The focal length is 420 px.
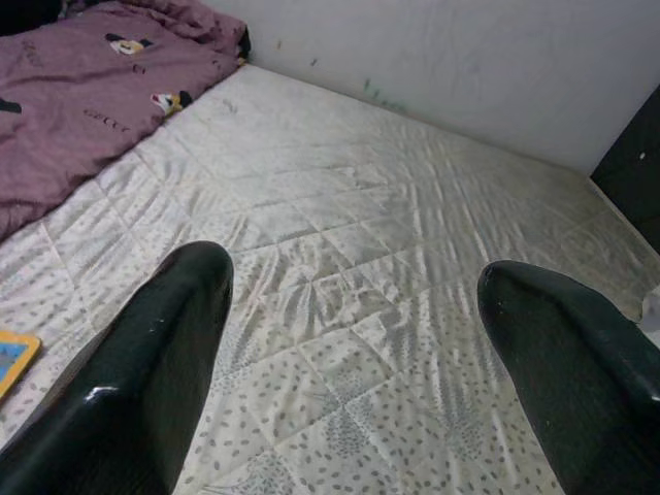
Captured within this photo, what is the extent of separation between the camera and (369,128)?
45.82 inches

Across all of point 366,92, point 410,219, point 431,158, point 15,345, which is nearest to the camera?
point 15,345

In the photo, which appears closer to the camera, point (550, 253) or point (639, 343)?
point (639, 343)

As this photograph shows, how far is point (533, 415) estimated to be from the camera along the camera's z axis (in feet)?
0.271

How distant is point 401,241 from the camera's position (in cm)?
78.6

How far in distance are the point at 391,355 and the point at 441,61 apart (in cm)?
102.0

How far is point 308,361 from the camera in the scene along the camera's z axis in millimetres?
523

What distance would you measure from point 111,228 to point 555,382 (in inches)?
25.28

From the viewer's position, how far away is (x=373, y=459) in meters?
0.449

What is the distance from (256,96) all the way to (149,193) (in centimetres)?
53.2

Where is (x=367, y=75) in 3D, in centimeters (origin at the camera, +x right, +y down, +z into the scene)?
(10.8, -53.7, 130.0)

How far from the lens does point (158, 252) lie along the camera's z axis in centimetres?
59.4

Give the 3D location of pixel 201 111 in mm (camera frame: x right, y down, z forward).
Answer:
(-297, -312, 954)

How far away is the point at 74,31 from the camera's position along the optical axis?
3.330 ft

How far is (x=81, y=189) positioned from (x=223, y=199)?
0.703ft

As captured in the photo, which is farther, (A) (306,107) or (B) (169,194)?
(A) (306,107)

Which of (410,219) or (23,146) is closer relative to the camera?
(23,146)

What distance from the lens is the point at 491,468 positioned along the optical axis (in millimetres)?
480

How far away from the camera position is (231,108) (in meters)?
1.011

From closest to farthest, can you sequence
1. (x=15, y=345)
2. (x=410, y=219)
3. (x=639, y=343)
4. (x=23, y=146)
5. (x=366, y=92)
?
(x=639, y=343), (x=15, y=345), (x=23, y=146), (x=410, y=219), (x=366, y=92)

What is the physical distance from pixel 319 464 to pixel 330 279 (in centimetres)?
28.0

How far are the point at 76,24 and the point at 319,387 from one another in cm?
110.4

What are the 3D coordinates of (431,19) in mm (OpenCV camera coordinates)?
(284, -661, 1202)
